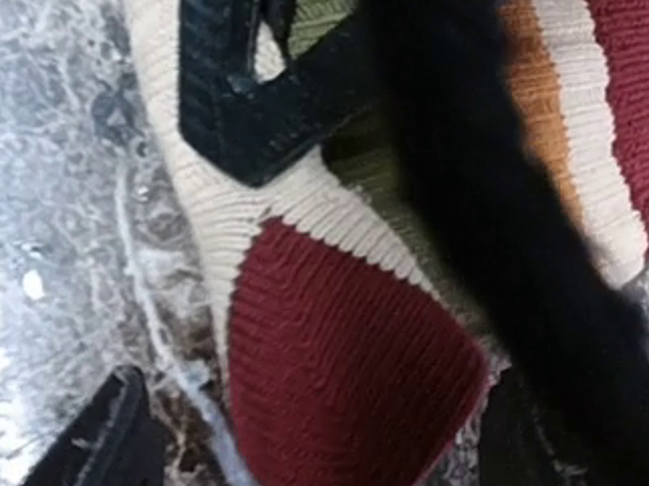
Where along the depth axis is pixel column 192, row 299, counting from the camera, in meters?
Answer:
0.120
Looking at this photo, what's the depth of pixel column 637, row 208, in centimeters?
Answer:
12.7
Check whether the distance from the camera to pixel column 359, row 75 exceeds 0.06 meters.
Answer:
Yep.
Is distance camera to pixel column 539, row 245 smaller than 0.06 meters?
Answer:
Nope.
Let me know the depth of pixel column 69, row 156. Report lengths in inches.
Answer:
4.5
